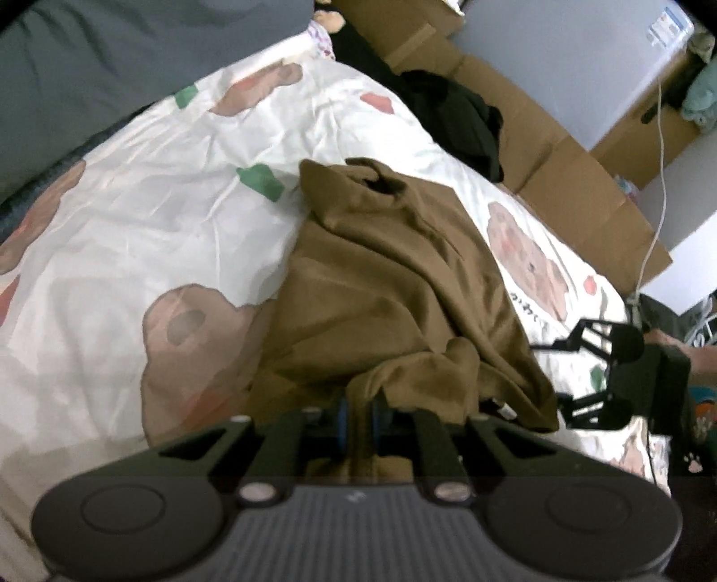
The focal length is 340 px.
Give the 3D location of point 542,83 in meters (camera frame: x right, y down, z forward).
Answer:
(0.423, -0.530, 0.527)

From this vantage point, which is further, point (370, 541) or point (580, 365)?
point (580, 365)

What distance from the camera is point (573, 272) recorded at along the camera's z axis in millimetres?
600

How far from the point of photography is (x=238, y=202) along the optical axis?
301mm

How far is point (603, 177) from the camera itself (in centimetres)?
56.2

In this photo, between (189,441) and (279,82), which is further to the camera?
(279,82)

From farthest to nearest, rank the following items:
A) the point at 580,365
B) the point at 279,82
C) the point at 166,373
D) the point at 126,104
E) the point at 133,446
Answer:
1. the point at 580,365
2. the point at 279,82
3. the point at 126,104
4. the point at 166,373
5. the point at 133,446

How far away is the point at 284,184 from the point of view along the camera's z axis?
338mm

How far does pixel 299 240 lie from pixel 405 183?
0.395 feet

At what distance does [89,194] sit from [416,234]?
346mm

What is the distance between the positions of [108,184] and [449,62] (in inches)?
28.16

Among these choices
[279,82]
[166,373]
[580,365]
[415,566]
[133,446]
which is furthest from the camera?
[580,365]

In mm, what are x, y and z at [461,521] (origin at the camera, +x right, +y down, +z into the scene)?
(19, 38, 50)

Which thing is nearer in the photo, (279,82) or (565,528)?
(565,528)

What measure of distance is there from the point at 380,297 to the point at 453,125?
0.49 m

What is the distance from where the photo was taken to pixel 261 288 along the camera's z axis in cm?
27.3

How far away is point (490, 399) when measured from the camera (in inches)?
11.76

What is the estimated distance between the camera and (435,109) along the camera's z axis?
0.55m

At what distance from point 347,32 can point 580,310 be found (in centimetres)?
78.0

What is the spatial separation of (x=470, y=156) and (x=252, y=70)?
17.07 inches

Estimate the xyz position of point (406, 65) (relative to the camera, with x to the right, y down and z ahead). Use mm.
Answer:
(115, -583, 606)

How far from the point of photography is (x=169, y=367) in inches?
8.27

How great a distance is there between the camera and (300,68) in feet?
1.32
